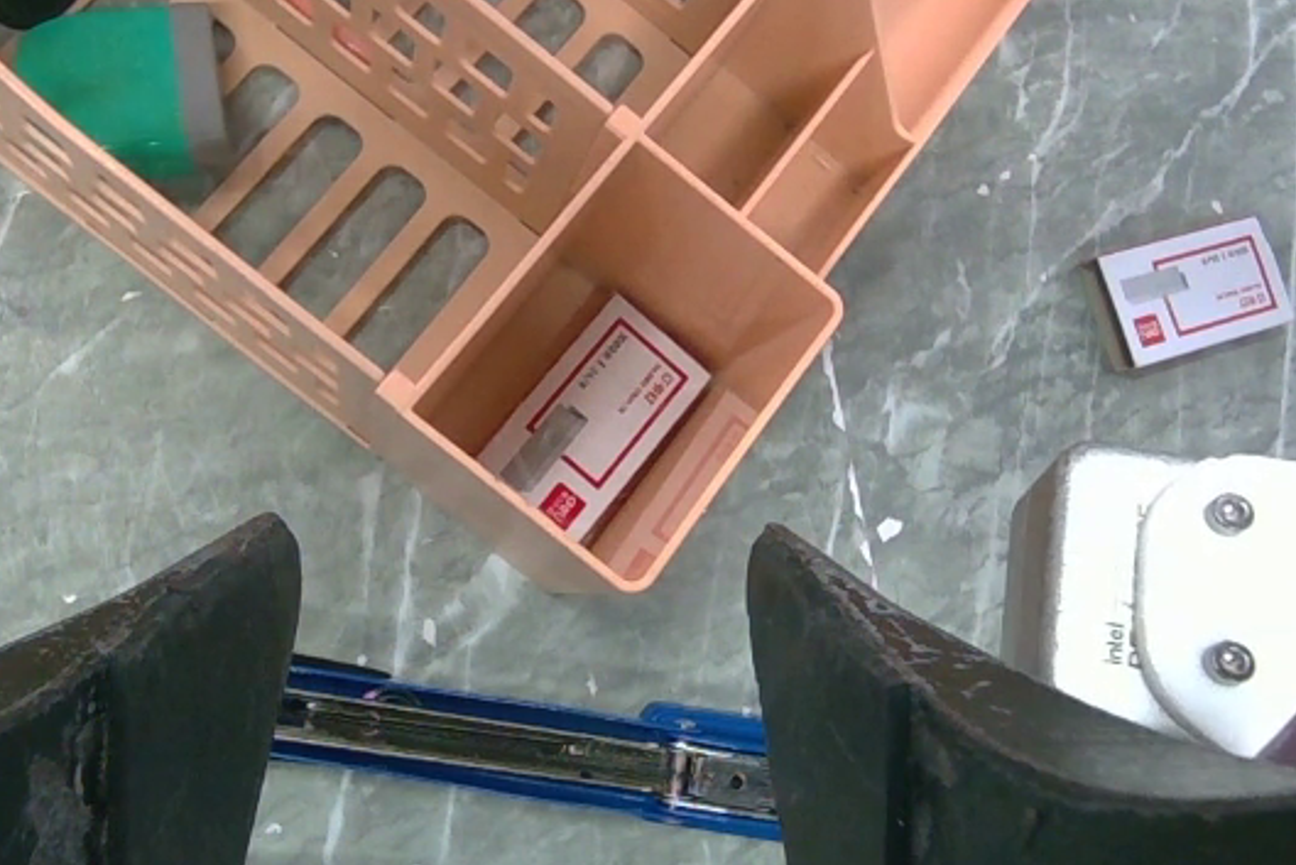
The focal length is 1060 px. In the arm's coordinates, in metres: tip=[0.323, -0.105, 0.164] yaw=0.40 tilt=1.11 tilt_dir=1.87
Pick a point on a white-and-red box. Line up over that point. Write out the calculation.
White-and-red box: at (599, 415)
Going straight down, the gripper lands at: (432, 592)
Gap right in the image ≈ 0.044 m
Gap up in the image ≈ 0.050 m
Image right, in the arm's axes = (cos(yaw), sin(yaw)) = (cos(0.40), sin(0.40)) = (0.921, 0.389)
Image up, in the arm's axes = (-sin(yaw), cos(yaw)) = (-0.389, 0.921)
Move = gap right × image right + gap up × image up = 0.044 × (0.921, 0.389) + 0.050 × (-0.389, 0.921) = (0.021, 0.063) m
Target = tip + move = (0.323, -0.105) + (0.021, 0.063) = (0.344, -0.042) m
Distance to move = √(0.021² + 0.063²) = 0.066 m
Lined up before the move (within 0.02 m)? 0.066 ≥ 0.02, so no
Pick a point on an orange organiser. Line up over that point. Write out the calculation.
Orange organiser: at (807, 6)
Going straight down, the gripper lands at: (432, 592)
Gap right in the image ≈ 0.089 m
Gap up in the image ≈ 0.154 m
Image right, in the arm's axes = (cos(yaw), sin(yaw)) = (cos(0.40), sin(0.40)) = (0.921, 0.389)
Image up, in the arm's axes = (-sin(yaw), cos(yaw)) = (-0.389, 0.921)
Move = gap right × image right + gap up × image up = 0.089 × (0.921, 0.389) + 0.154 × (-0.389, 0.921) = (0.022, 0.176) m
Target = tip + move = (0.323, -0.105) + (0.022, 0.176) = (0.345, 0.071) m
Distance to move = √(0.022² + 0.176²) = 0.177 m
Lined up before the move (within 0.02 m)? 0.177 ≥ 0.02, so no
